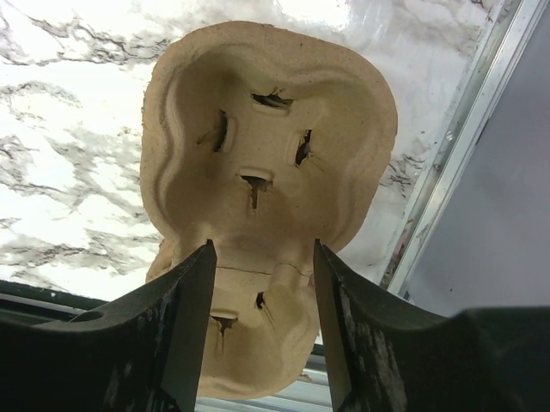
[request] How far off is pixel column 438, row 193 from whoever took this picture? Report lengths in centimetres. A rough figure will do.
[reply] 26
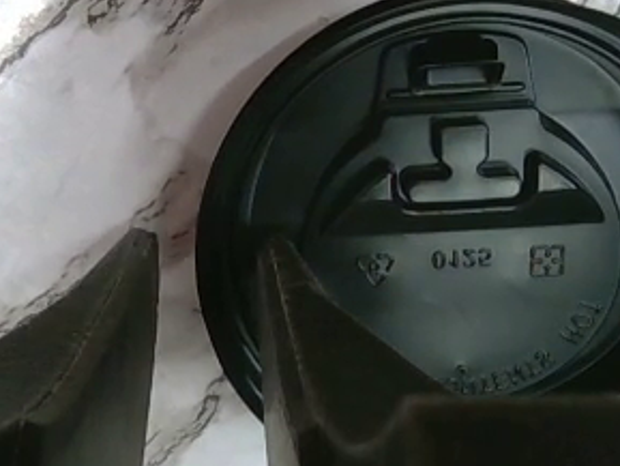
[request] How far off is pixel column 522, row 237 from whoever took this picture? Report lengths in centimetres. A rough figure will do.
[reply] 15
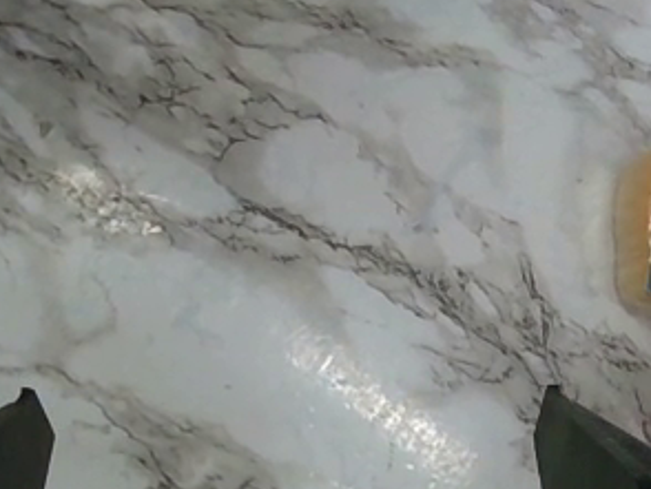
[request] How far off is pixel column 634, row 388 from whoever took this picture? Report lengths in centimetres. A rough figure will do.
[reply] 39
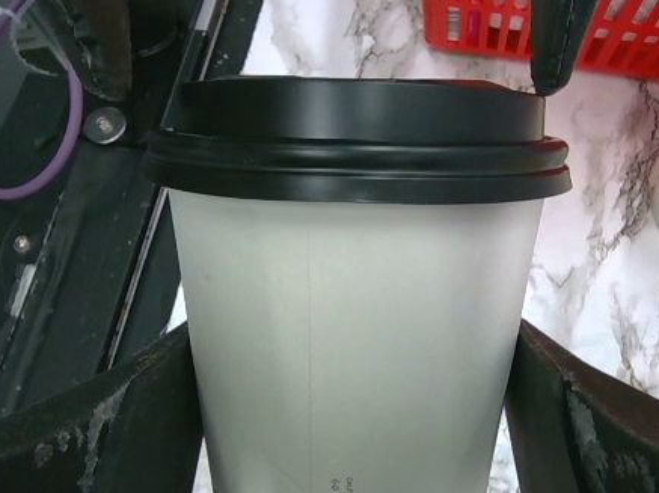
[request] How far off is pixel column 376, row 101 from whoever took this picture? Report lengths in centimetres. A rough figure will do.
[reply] 9
